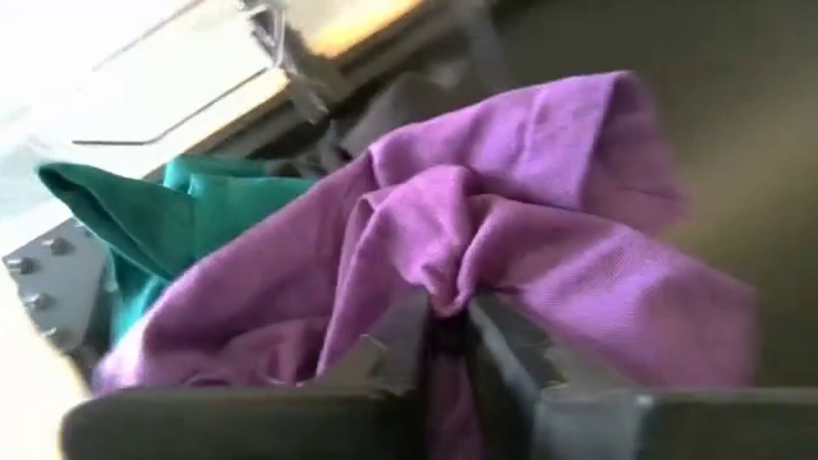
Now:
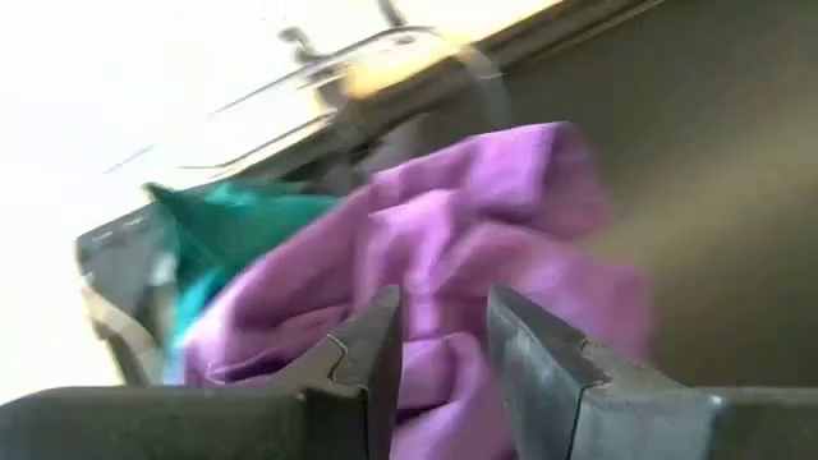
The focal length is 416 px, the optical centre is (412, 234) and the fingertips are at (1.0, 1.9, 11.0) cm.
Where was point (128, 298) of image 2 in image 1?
[82, 311]
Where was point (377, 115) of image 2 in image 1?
[346, 75]
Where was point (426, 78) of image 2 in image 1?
[406, 25]
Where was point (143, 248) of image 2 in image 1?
[93, 253]
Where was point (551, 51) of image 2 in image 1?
out of view
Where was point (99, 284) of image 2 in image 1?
[46, 298]
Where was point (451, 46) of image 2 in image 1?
out of view
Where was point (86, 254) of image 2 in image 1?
[32, 265]
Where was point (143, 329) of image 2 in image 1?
[93, 348]
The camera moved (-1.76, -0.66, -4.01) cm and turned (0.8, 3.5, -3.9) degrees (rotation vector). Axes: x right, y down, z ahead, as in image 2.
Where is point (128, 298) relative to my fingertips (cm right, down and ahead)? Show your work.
In image 1: (82, 311)
Lens distortion: small
With the camera's turn undone = (82, 311) rotated by (-0.8, -3.5, 3.9) degrees = (33, 296)
Parallax in x = 33 - 128 = -95 px
Pixels from centre = 33 - 412 = -379 px
Depth = (focal length × move right - pixels from centre × move ahead) / parallax = (416 × (-1.76) - (-379) × (-4.01)) / (-95) = (-732.16 - 1519.79) / (-95) = -2251.95 / (-95) = 23.7 cm
Right of the camera ≈ -16.4 cm
Down from the camera ≈ 3.7 cm
Offset = (right, down, depth) - fingertips = (-16.4, 3.7, 23.7) - (1.0, 1.9, 11.0) = (-17.4, 1.8, 12.7) cm
Would the fingertips close on that exact spot? no
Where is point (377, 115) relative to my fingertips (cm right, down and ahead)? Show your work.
In image 1: (346, 75)
Lens distortion: small
With the camera's turn undone = (346, 75) rotated by (-0.8, -3.5, 3.9) degrees = (331, 75)
Parallax in x = 331 - 377 = -46 px
Pixels from centre = 331 - 412 = -81 px
Depth = (focal length × move right - pixels from centre × move ahead) / parallax = (416 × (-1.76) - (-81) × (-4.01)) / (-46) = (-732.16 - 324.81) / (-46) = -1056.97 / (-46) = 23.0 cm
Right of the camera = (x - centre x) × depth / focal length = (377 - 412) × 23.0 / 416 = -1.9 cm
Down from the camera = (y - centre y) × depth / focal length = (115 - 234) × 23.0 / 416 = -6.6 cm
Offset = (right, down, depth) - fingertips = (-1.9, -6.6, 23.0) - (1.0, 1.9, 11.0) = (-2.9, -8.5, 12.0) cm
Would the fingertips close on that exact spot? no
